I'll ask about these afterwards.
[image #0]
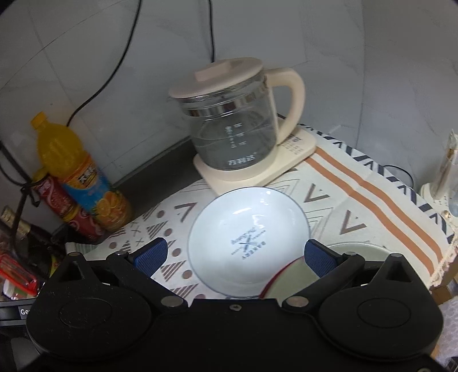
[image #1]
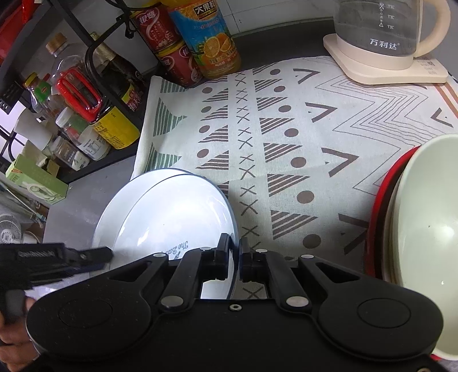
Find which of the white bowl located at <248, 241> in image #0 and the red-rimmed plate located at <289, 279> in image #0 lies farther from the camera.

white bowl

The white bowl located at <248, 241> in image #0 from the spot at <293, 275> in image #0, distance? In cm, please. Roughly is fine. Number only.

14

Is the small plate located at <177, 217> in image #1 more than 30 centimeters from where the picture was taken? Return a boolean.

false

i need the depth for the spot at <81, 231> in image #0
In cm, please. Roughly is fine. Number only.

35

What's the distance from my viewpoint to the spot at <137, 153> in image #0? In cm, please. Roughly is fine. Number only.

41

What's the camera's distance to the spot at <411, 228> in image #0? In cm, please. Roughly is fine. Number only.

24

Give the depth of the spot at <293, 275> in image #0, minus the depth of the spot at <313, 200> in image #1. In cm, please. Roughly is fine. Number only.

-3

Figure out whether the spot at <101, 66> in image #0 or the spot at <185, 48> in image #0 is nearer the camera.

spot at <101, 66> in image #0

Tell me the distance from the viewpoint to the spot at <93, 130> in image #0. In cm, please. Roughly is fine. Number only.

33

